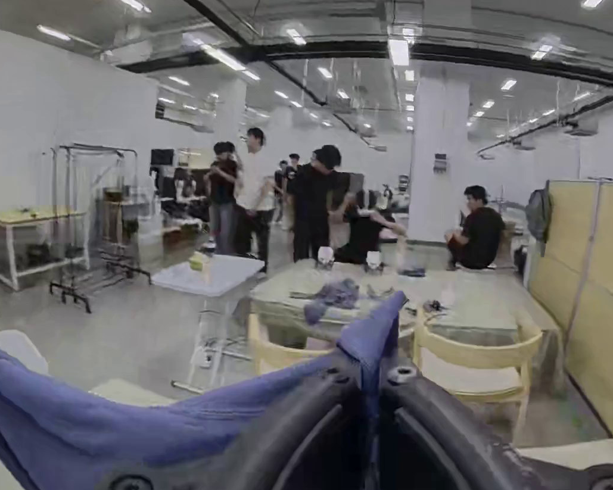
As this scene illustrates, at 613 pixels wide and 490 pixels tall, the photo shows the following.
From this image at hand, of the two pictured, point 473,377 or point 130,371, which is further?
point 130,371

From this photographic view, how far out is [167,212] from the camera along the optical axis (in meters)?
6.280

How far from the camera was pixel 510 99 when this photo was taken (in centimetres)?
688.8

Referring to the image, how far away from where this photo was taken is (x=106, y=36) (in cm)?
802.0

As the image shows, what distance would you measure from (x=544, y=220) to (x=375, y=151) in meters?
5.833

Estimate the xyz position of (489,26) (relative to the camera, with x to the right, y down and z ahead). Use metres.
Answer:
(3.900, -4.883, 5.658)

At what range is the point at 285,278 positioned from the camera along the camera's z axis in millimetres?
2593

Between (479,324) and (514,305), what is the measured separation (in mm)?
475

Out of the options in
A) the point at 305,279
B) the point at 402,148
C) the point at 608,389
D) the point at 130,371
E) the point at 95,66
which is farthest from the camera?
the point at 402,148

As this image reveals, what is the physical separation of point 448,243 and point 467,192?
1.922 feet

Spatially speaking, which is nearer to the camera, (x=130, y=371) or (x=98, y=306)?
(x=130, y=371)

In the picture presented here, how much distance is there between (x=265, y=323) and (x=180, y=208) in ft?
16.143

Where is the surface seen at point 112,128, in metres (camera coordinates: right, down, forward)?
(-3.745, -2.000, 5.538)

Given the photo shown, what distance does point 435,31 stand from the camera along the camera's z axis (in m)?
5.466

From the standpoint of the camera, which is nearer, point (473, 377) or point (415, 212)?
point (473, 377)

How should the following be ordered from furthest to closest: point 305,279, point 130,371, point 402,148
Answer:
1. point 402,148
2. point 305,279
3. point 130,371

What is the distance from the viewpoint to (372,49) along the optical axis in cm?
545.4

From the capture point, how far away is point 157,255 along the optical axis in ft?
15.542

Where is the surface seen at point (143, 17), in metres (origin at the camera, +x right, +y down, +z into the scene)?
(-4.638, -5.652, 7.011)

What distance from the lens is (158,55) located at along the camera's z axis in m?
7.218

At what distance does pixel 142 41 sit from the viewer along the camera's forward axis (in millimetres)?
6777

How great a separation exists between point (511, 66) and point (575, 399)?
5.703 meters

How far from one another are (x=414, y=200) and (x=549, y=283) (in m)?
4.218
